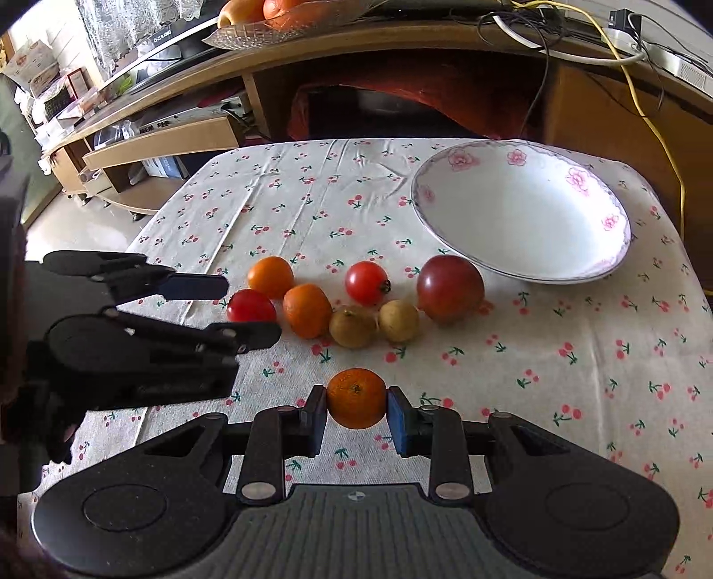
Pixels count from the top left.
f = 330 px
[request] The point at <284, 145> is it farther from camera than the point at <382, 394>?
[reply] yes
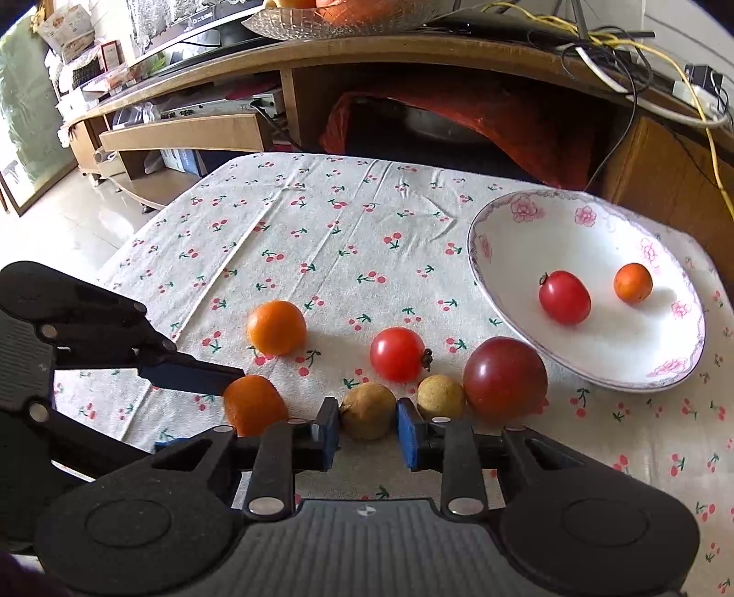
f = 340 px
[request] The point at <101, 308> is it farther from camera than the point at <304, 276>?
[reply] no
